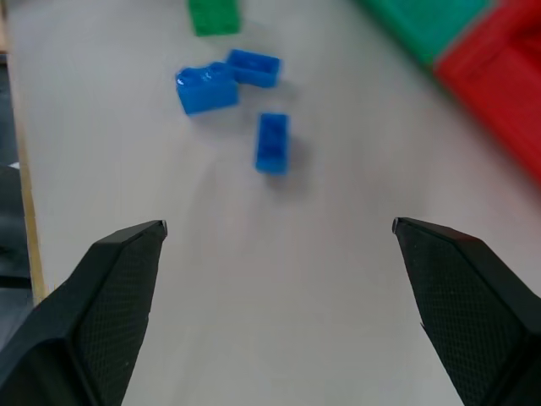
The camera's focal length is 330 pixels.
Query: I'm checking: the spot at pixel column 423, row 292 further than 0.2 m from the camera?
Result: No
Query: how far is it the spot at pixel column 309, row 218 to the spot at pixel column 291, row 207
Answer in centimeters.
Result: roughly 1.2 cm
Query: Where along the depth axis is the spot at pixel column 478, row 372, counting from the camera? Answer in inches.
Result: Around 2.5 in.
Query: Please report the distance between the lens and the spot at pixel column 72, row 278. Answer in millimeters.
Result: Estimated at 65 mm.
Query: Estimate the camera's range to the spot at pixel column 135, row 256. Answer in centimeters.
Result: Its depth is about 7.9 cm.
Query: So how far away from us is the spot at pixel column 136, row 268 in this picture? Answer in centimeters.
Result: It's roughly 7.9 cm from the lens.
